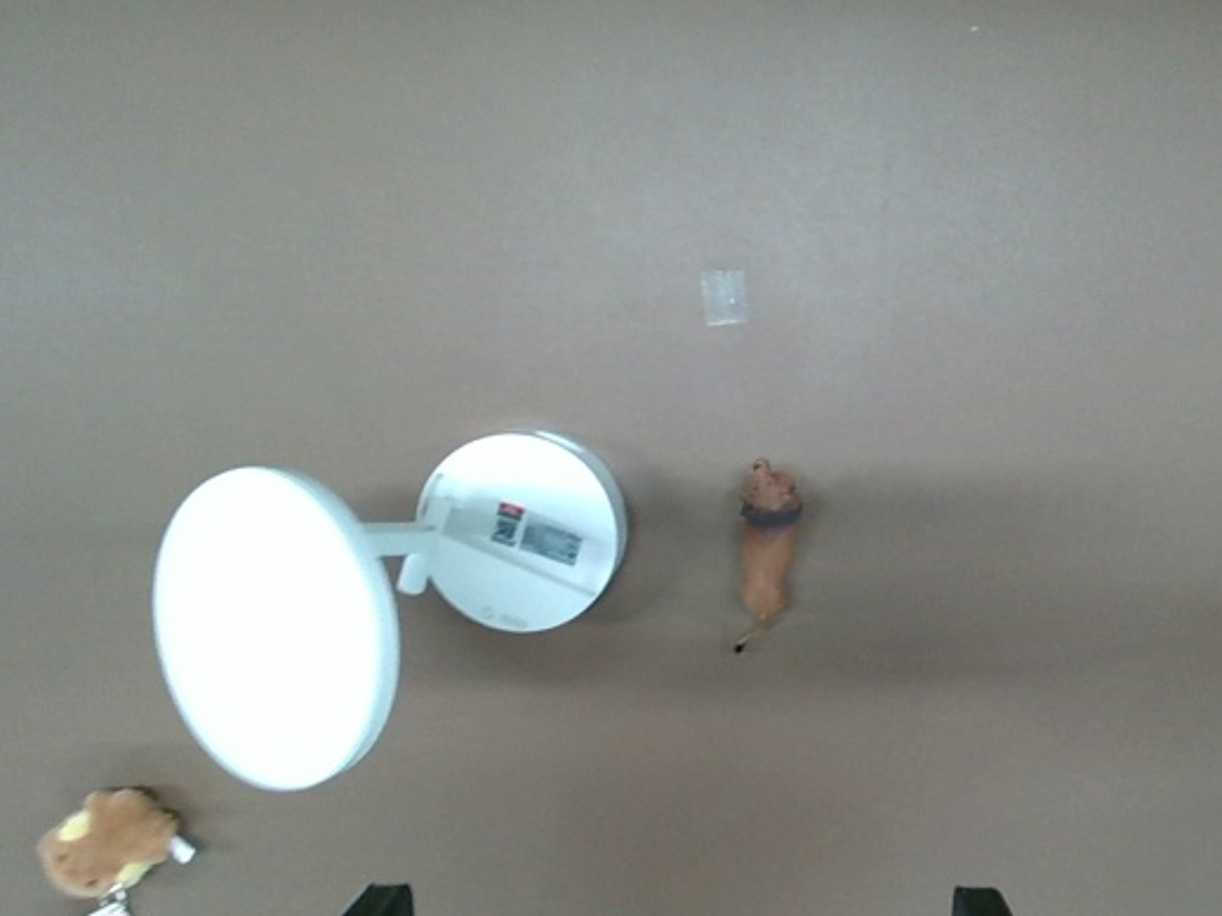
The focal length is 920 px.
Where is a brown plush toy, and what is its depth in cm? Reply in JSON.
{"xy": [116, 837], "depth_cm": 59.7}
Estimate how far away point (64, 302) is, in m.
0.539
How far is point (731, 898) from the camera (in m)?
0.618
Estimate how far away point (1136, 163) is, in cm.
49.7
